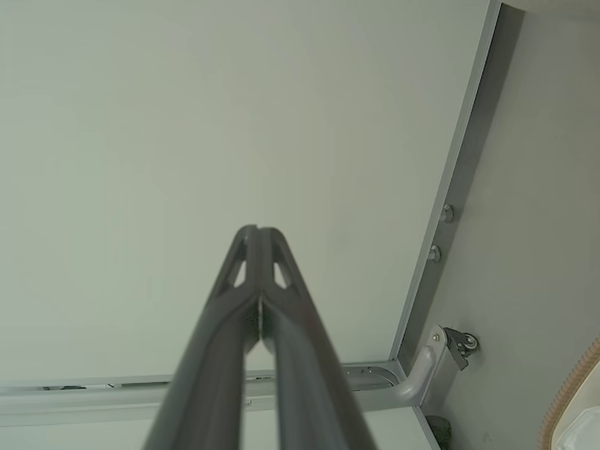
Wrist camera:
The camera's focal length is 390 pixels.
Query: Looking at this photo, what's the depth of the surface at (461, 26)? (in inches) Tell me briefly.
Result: Its depth is about 23.8 inches.
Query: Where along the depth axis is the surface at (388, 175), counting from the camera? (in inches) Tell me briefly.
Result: The camera is 28.3 inches from the surface at (388, 175).
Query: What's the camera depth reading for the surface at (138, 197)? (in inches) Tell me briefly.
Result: Looks like 25.4 inches.
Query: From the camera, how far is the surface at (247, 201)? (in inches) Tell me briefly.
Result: Maybe 27.3 inches.
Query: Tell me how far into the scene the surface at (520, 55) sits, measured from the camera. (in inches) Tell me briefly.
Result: The depth is 25.6 inches.
